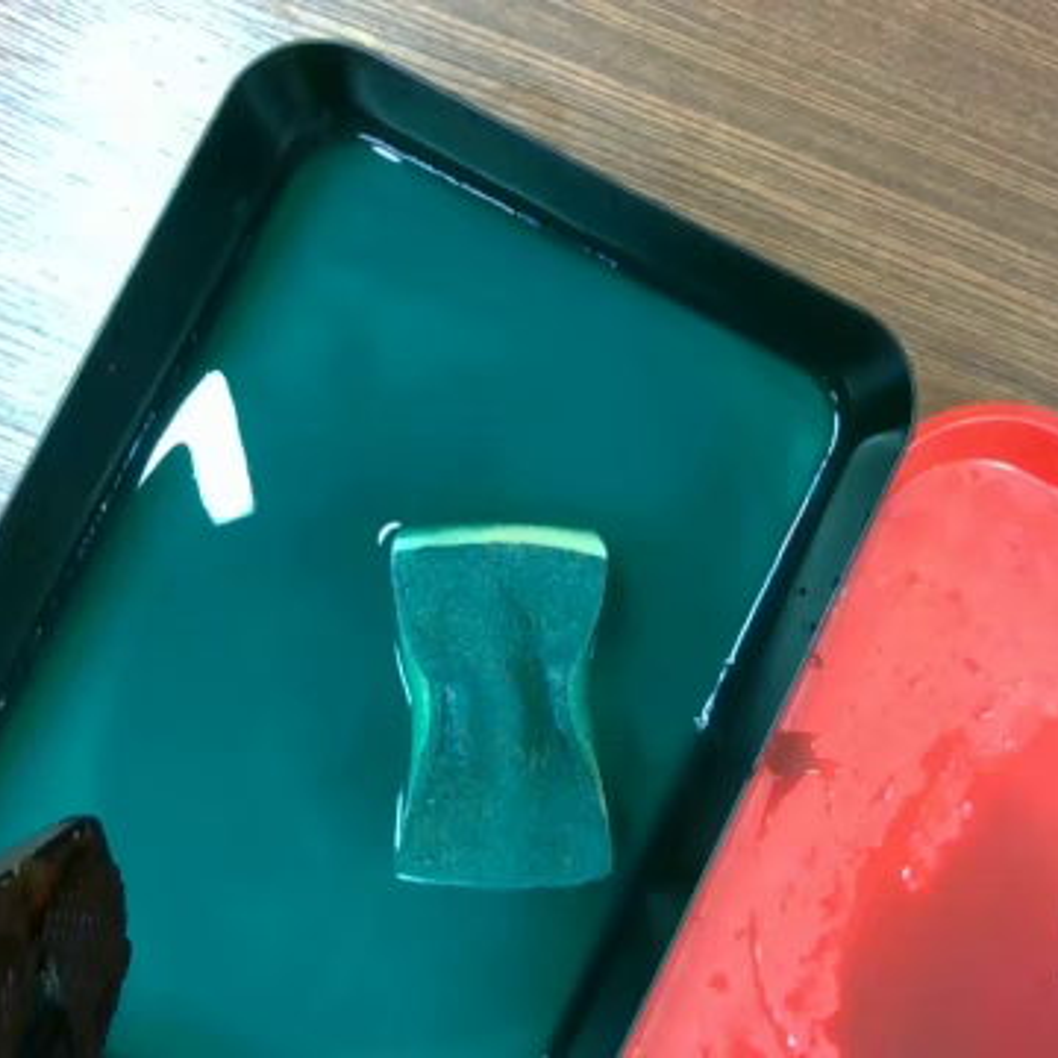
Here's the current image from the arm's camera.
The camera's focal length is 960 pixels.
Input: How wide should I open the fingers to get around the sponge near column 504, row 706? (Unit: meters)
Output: roughly 0.045m
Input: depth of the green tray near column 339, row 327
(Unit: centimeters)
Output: roughly 26.3cm
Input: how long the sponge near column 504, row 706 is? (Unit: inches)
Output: roughly 3.5in
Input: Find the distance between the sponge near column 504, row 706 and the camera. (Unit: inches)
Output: roughly 9.4in
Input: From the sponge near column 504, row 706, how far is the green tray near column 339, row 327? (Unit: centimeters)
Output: roughly 11.3cm
